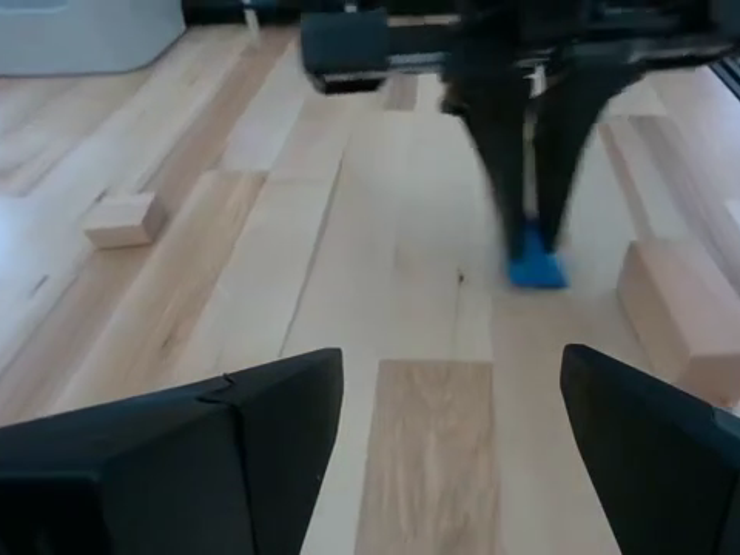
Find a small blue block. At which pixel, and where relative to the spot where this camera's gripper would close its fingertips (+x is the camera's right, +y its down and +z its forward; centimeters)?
(537, 269), offset (5.9, -2.4, 11.6)

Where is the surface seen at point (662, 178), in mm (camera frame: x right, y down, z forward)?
(172, -59, 282)

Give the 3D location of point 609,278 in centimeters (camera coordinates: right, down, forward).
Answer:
(11.3, 0.0, 22.9)

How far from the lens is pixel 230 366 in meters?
0.215

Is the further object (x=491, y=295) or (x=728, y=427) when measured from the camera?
(x=491, y=295)

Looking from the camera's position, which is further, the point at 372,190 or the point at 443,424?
the point at 372,190

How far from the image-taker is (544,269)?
224 mm

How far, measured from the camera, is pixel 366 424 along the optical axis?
18.8cm

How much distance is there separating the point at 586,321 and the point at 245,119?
0.290 meters

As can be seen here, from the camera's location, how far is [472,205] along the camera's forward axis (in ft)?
0.920

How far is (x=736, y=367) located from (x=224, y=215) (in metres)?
0.259

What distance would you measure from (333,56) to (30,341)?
189mm

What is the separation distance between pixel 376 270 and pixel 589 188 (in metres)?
0.136

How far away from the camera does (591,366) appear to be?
3.49 inches

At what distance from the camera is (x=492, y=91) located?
186 mm

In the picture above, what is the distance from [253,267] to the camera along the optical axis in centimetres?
26.0

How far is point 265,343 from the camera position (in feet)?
0.729

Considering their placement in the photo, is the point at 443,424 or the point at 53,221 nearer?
the point at 443,424
